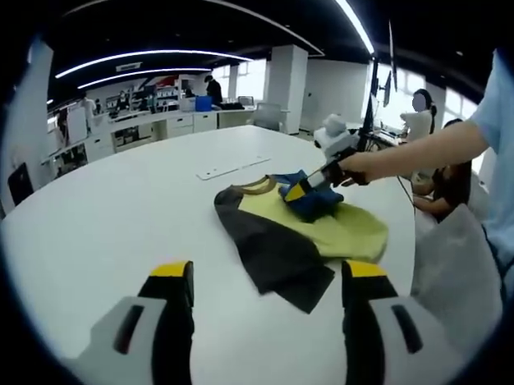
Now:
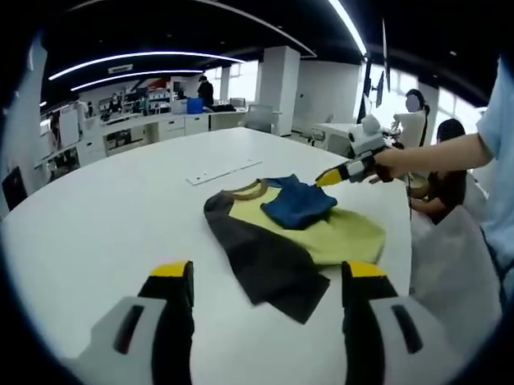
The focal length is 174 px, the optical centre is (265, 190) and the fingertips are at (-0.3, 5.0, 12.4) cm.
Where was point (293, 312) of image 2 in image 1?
[299, 302]
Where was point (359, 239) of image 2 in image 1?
[363, 234]
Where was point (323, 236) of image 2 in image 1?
[329, 230]
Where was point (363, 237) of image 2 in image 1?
[367, 233]
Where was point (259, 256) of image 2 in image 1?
[268, 248]
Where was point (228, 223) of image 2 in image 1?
[238, 216]
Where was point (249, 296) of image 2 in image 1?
[256, 286]
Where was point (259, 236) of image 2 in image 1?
[268, 228]
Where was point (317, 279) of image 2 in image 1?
[322, 271]
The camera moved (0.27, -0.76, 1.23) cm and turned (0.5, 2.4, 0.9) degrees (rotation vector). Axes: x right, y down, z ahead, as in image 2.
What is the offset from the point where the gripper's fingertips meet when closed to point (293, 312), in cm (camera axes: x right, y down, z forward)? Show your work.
In image 1: (299, 302)
Lens distortion: too large to triangulate
Depth by eye ≈ 18.8 cm
Right of the camera ≈ 3.8 cm
Down from the camera ≈ 16.5 cm
From the fingertips = (right, down, depth) − fingertips = (3.8, 16.5, 18.8) − (-0.3, 5.0, 12.4) = (4.1, 11.5, 6.4) cm
Would the fingertips close on that exact spot? no
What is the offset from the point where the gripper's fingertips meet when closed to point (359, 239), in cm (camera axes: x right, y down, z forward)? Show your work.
In image 1: (363, 234)
Lens distortion: too large to triangulate
Depth by eye ≈ 29.5 cm
Right of the camera ≈ 18.4 cm
Down from the camera ≈ 9.7 cm
From the fingertips = (right, down, depth) − fingertips = (18.4, 9.7, 29.5) − (-0.3, 5.0, 12.4) = (18.7, 4.7, 17.1) cm
Would the fingertips close on that exact spot? no
